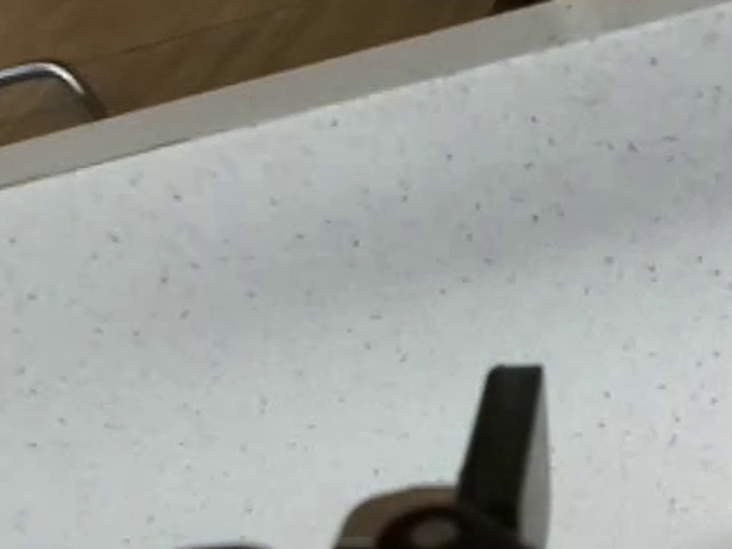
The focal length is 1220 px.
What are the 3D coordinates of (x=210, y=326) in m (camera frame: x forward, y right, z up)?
(0.394, -0.045, -0.016)

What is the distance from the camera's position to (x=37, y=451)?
0.440 m

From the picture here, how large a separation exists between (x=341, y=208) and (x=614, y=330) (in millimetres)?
88

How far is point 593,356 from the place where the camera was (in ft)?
1.217

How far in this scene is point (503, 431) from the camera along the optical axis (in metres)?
0.137

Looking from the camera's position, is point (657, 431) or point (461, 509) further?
point (657, 431)

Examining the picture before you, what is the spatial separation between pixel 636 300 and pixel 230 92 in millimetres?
134

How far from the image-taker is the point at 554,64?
31.7cm

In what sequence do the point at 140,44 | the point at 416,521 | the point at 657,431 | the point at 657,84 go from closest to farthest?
the point at 416,521
the point at 657,84
the point at 657,431
the point at 140,44

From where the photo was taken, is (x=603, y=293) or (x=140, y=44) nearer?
(x=603, y=293)

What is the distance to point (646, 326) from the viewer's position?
1.182 feet

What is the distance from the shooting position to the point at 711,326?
0.356 metres

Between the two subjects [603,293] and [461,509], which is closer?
[461,509]

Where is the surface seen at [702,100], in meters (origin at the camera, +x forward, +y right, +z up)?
(0.312, 0.088, 0.046)

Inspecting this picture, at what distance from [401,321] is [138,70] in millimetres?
232

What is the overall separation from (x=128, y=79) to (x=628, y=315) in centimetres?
27.8

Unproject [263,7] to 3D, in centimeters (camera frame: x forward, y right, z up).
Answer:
(56.5, -4.3, 11.8)

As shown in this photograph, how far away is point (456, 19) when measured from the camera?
1.489ft

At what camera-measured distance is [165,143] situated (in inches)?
14.31

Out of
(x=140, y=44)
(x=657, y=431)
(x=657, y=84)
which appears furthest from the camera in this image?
(x=140, y=44)

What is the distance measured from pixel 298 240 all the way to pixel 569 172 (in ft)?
0.273

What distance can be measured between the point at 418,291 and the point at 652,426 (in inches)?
3.45

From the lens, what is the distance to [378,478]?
0.417m
